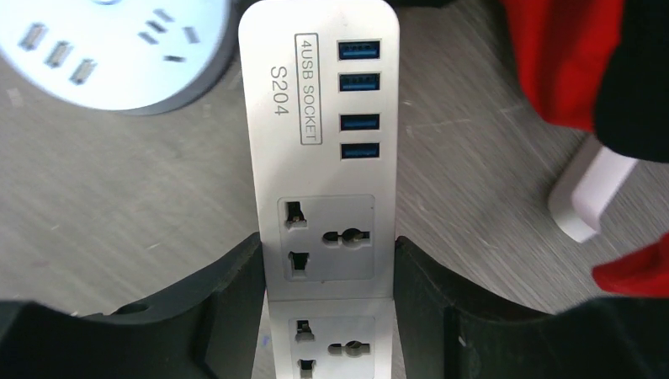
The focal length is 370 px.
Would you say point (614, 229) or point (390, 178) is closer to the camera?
point (390, 178)

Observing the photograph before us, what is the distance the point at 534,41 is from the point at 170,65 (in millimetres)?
200

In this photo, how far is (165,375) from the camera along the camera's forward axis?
60 millimetres

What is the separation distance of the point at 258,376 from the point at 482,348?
21.9cm

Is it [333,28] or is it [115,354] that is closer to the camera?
[115,354]

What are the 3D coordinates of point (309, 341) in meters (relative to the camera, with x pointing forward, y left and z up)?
(0.144, 0.010, -0.061)

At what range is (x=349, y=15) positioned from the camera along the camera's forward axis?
0.366ft

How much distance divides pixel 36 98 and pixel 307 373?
0.641 ft

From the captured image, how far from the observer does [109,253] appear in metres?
0.21

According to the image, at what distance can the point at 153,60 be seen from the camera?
0.17 m

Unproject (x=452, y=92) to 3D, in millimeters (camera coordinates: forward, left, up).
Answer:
(238, -77, 63)

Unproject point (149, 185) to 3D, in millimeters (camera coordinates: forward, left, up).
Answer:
(208, 106, 2)

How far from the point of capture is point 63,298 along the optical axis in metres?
0.21

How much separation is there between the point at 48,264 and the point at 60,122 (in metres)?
0.08

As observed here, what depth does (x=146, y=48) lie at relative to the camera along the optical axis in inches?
6.62

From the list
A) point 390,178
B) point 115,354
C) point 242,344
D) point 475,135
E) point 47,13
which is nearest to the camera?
point 115,354

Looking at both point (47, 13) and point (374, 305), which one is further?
point (47, 13)

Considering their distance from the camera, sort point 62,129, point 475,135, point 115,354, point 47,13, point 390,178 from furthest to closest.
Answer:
1. point 475,135
2. point 62,129
3. point 47,13
4. point 390,178
5. point 115,354

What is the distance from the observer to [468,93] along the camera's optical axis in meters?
0.24

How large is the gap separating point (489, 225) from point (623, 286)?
9.9 cm

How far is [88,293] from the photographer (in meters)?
0.21

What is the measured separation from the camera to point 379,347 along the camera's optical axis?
0.476 ft

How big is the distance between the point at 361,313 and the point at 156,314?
9.0 cm
